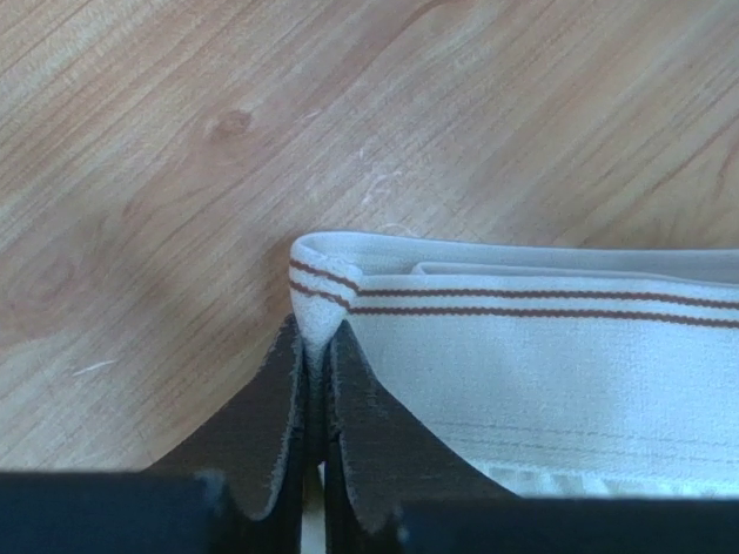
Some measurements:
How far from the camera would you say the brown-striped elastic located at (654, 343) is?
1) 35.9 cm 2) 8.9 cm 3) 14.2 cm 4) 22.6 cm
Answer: 3
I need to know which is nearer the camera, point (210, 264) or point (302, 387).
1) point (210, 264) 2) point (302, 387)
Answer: 2
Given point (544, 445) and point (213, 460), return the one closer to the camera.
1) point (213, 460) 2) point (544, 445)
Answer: 1
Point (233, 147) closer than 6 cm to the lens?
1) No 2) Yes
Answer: 1
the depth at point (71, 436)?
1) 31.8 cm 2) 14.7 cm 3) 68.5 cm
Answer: 2
